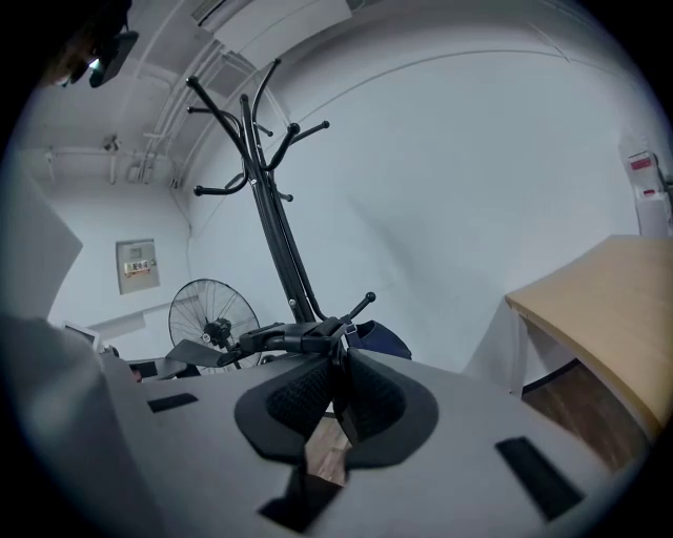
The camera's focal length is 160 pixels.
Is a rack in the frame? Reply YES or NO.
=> YES
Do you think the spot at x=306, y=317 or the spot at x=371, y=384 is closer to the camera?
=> The spot at x=371, y=384
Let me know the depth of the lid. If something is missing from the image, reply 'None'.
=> None
